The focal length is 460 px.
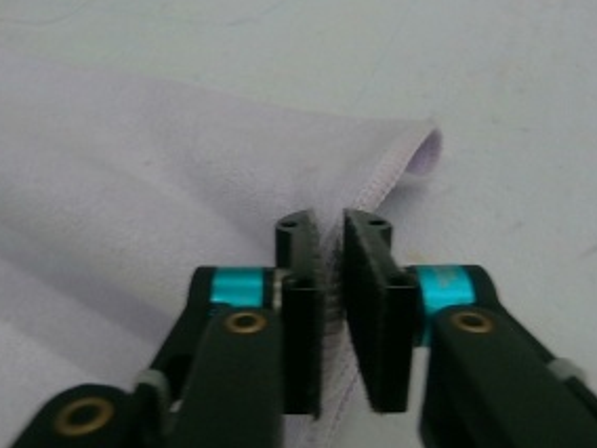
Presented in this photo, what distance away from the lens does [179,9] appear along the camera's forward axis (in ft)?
0.91

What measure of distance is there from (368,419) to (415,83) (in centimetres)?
14.8

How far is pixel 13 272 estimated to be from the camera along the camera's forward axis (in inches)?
6.92

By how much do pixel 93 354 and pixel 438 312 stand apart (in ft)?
0.41

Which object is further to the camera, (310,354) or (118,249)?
(118,249)

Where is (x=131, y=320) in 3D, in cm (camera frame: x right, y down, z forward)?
(-5.8, 3.4, 15.6)

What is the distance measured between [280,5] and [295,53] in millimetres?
49

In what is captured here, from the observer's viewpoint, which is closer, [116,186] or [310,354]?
[310,354]

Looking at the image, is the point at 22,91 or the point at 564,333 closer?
the point at 564,333

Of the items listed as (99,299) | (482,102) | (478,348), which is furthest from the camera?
(482,102)

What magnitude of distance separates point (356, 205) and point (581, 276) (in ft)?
0.26

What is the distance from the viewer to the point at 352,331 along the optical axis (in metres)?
0.09

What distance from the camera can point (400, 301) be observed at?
0.247 ft

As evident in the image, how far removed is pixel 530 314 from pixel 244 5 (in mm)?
225

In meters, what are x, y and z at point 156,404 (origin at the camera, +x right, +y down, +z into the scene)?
(-0.019, 0.024, 0.060)

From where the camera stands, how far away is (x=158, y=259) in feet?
0.47

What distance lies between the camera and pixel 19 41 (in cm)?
28.3

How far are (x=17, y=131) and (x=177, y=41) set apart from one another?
0.353 feet

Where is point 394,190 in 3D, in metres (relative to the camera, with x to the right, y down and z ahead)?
(0.036, -0.013, 0.174)

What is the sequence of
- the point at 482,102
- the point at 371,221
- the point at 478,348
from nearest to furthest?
the point at 478,348 < the point at 371,221 < the point at 482,102

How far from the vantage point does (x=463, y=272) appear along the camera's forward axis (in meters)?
0.08

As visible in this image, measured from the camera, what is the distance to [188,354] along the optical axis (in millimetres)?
70

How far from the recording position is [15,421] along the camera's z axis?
14.0 centimetres
